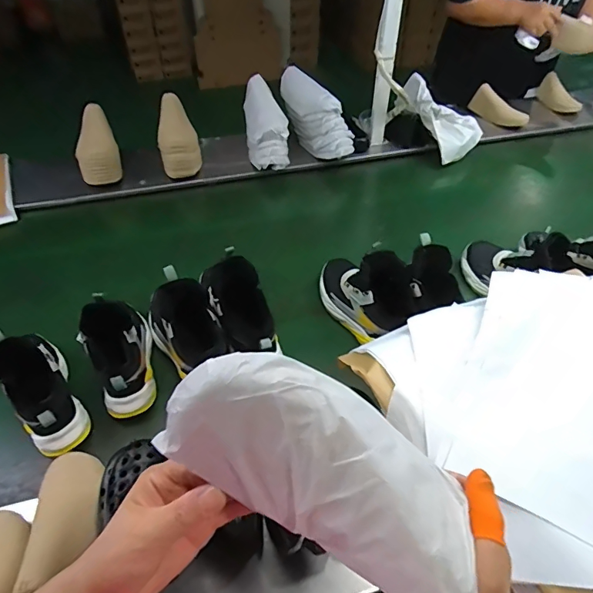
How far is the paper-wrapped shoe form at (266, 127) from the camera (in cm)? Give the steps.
Edge pixels: (257, 73), (267, 169)
Physical span ≈ 26.6 cm
Span in pixels = √((267 - 257)² + (169 - 73)²) = 97 px
Focal length ≈ 430 px
Distance = focal length × physical span / span in pixels = 430 × 26.6 / 97 = 117.9 cm
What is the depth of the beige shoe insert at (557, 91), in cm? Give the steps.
Edge pixels: (547, 74), (578, 112)
Physical span ≈ 17.2 cm
Span in pixels = √((578 - 547)² + (112 - 74)²) = 49 px
Distance = focal length × physical span / span in pixels = 430 × 17.2 / 49 = 150.9 cm
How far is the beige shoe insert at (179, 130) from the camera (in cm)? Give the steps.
Edge pixels: (167, 92), (185, 178)
Physical span ≈ 24.5 cm
Span in pixels = √((185 - 167)² + (178 - 92)²) = 88 px
Distance = focal length × physical span / span in pixels = 430 × 24.5 / 88 = 119.7 cm
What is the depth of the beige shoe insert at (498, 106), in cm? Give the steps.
Edge pixels: (476, 90), (524, 126)
Physical span ≈ 19.0 cm
Span in pixels = √((524 - 476)² + (126 - 90)²) = 60 px
Distance = focal length × physical span / span in pixels = 430 × 19.0 / 60 = 136.2 cm
